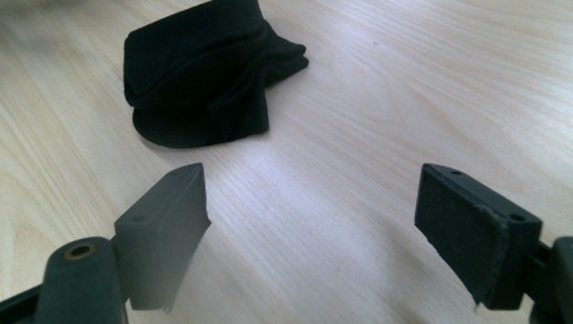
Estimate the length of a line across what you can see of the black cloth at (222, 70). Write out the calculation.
Actual size ~ 9.9 cm
Edges: (125, 97), (304, 48)
Size in pixels = sqrt((304 - 125)**2 + (97 - 48)**2) = 186 px
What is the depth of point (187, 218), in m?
0.08
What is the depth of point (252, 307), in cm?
10.8
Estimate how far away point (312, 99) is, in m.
0.16
